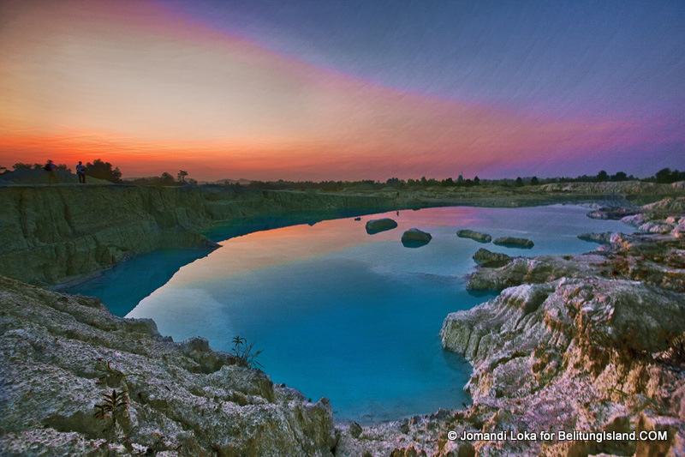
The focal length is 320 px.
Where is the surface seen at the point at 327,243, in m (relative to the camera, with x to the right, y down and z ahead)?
(-1.23, 1.19, 25.83)

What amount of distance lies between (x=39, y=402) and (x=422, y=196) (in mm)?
71052

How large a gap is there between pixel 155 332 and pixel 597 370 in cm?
833

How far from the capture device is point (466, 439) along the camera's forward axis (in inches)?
145

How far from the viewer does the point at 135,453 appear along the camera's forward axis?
258cm

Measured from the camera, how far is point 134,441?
277 cm

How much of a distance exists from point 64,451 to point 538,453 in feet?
13.4

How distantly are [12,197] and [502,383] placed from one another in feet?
72.8

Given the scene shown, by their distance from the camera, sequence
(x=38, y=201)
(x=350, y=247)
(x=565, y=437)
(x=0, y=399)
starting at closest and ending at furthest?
(x=0, y=399) → (x=565, y=437) → (x=38, y=201) → (x=350, y=247)

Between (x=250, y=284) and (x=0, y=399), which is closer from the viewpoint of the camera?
(x=0, y=399)

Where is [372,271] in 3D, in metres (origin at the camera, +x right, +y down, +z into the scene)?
(1.72, 2.42, 17.80)

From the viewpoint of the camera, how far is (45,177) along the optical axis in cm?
2433

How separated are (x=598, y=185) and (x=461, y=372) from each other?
8796 cm

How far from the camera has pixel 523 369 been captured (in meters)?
5.65

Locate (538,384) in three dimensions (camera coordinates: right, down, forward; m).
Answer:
(3.15, 2.51, 5.07)

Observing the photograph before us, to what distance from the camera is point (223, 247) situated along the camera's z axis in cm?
2470

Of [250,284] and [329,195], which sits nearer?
[250,284]

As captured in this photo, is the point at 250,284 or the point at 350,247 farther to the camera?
the point at 350,247

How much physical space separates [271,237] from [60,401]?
26.4 m

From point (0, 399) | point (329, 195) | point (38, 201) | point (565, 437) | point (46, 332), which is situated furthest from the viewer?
point (329, 195)

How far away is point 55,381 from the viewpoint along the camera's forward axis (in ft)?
9.62

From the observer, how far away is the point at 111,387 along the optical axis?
336cm

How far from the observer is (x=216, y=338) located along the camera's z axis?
10352 millimetres
